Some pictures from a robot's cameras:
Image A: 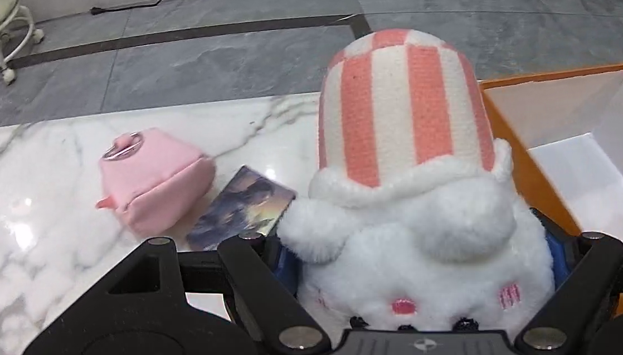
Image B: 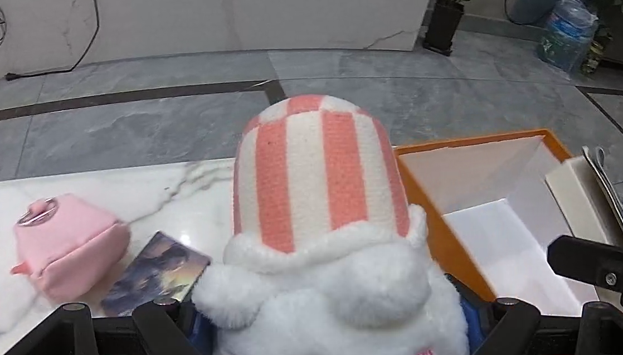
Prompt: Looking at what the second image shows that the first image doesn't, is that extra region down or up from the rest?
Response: up

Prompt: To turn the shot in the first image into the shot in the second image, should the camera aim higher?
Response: yes

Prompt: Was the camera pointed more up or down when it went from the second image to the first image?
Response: down

